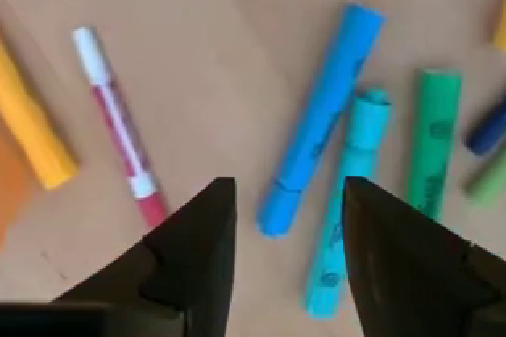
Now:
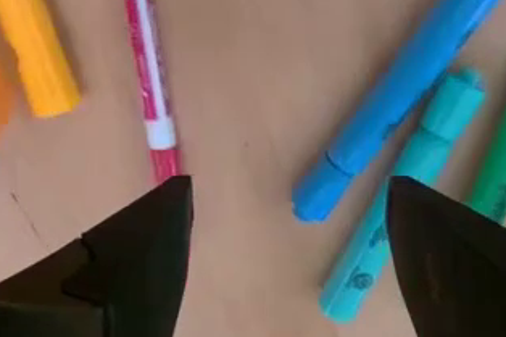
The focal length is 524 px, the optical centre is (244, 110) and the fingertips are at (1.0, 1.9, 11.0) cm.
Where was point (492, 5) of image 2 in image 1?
[375, 35]
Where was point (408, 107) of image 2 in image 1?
[327, 129]
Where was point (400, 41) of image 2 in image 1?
[312, 76]
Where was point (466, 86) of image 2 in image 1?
[370, 103]
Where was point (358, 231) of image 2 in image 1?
[318, 237]
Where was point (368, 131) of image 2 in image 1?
[302, 153]
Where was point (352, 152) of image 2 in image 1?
[291, 173]
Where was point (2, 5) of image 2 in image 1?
[6, 112]
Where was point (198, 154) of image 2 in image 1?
[174, 196]
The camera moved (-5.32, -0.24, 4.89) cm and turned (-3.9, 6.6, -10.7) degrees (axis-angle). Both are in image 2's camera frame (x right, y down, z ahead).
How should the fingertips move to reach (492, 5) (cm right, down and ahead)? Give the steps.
In image 1: (375, 35)
Lens distortion: small
Without the rotation = (375, 35) rotated by (3.9, -6.6, 10.7) degrees = (328, 20)
Shift in x = 328 - 492 = -164 px
Pixels from centre = 328 - 244 = 84 px
Depth = (focal length × move right - pixels from centre × move ahead) / shift = (524 × (-5.32) - 84 × 4.89) / (-164) = (-2787.68 - 410.76) / (-164) = -3198.44 / (-164) = 19.5 cm
Right of the camera = (x - centre x) × depth / focal length = (492 - 244) × 19.5 / 524 = 9.2 cm
Down from the camera = (y - centre y) × depth / focal length = (5 - 110) × 19.5 / 524 = -3.9 cm
Offset = (right, down, depth) - fingertips = (9.2, -3.9, 19.5) - (1.0, 1.9, 11.0) = (8.2, -5.8, 8.5) cm
Between the fingers? no
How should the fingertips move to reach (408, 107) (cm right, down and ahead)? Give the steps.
In image 1: (327, 129)
Lens distortion: small
Without the rotation = (327, 129) rotated by (3.9, -6.6, 10.7) degrees = (265, 103)
Shift in x = 265 - 408 = -143 px
Pixels from centre = 265 - 244 = 21 px
Depth = (focal length × move right - pixels from centre × move ahead) / shift = (524 × (-5.32) - 21 × 4.89) / (-143) = (-2787.68 - 102.69) / (-143) = -2890.37 / (-143) = 20.2 cm
Right of the camera = (x - centre x) × depth / focal length = (408 - 244) × 20.2 / 524 = 6.3 cm
Down from the camera = (y - centre y) × depth / focal length = (107 - 110) × 20.2 / 524 = -0.1 cm
Offset = (right, down, depth) - fingertips = (6.3, -0.1, 20.2) - (1.0, 1.9, 11.0) = (5.3, -2.0, 9.2) cm
Between the fingers? no
